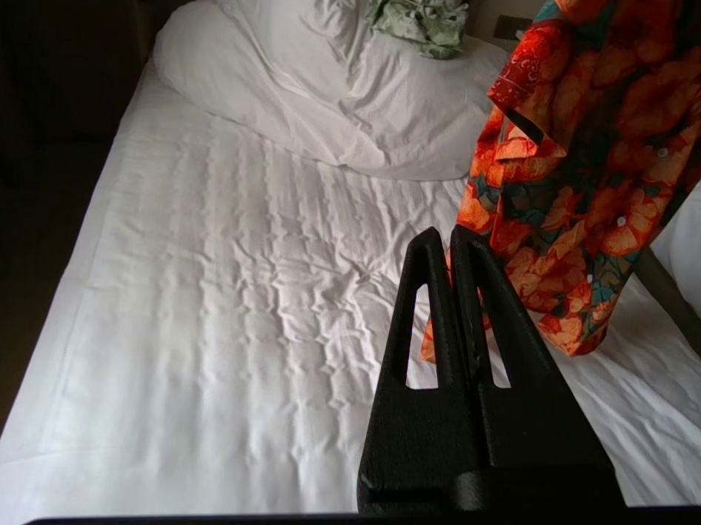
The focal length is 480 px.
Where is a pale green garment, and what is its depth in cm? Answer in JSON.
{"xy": [418, 18], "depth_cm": 109.3}
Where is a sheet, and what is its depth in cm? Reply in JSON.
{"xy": [225, 288], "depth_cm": 83.4}
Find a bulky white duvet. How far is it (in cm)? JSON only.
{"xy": [314, 88], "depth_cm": 112.2}
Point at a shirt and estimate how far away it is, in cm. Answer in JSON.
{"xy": [596, 139], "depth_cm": 50.1}
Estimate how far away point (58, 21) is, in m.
1.645
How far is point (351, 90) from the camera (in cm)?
111.1
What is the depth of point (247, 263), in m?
0.891
